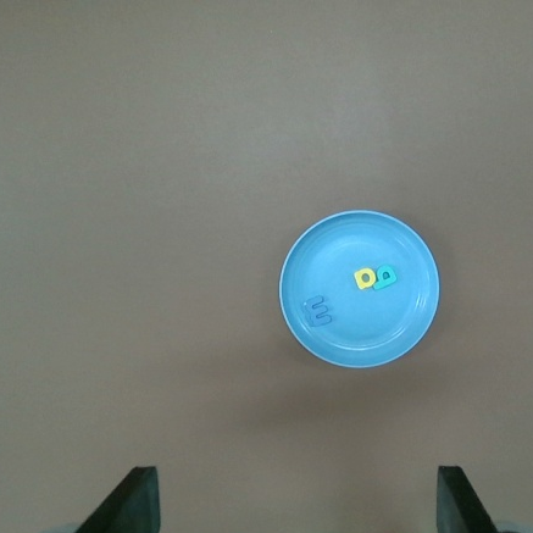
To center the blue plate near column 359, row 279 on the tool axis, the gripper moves 4.7 centimeters right and 4.7 centimeters up.
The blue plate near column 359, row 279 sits 44.6 centimeters from the gripper's fingertips.
